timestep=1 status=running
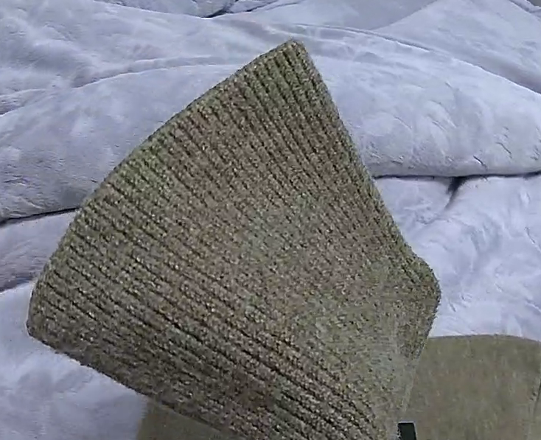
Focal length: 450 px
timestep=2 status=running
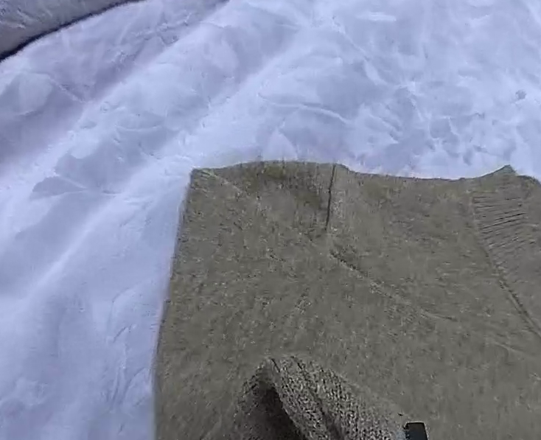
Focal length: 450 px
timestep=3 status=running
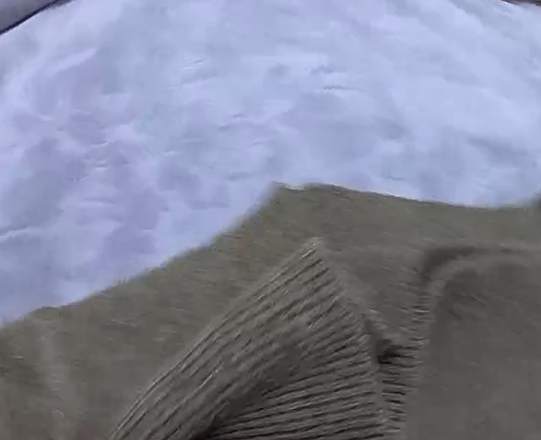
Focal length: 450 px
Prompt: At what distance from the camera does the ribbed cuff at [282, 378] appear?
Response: approx. 117 millimeters

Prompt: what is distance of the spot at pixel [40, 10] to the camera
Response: approx. 272 millimeters

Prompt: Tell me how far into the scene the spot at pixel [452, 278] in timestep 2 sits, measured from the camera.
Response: approx. 201 millimeters

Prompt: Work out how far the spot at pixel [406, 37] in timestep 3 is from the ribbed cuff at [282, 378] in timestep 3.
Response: approx. 233 millimeters

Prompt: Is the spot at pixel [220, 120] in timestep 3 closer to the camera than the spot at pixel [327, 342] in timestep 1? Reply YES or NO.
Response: NO

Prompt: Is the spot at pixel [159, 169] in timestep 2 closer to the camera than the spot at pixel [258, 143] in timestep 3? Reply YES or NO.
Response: NO

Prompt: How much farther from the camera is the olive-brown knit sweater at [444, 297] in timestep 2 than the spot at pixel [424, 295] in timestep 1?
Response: 68 millimeters

